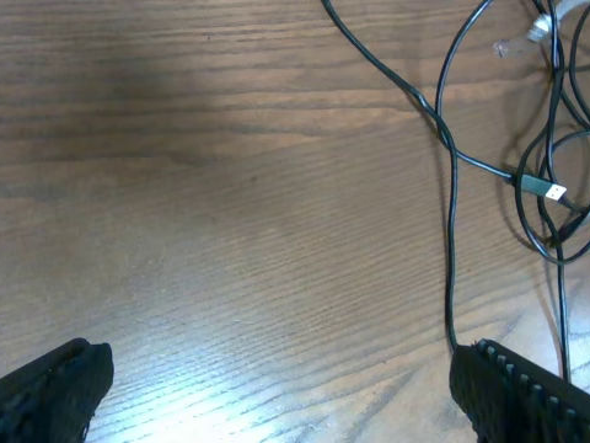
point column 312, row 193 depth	28 cm
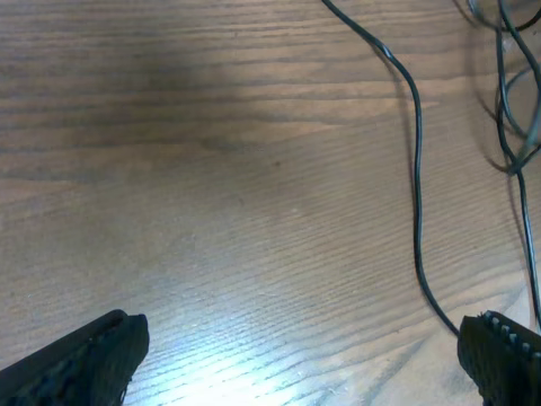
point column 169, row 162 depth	25 cm
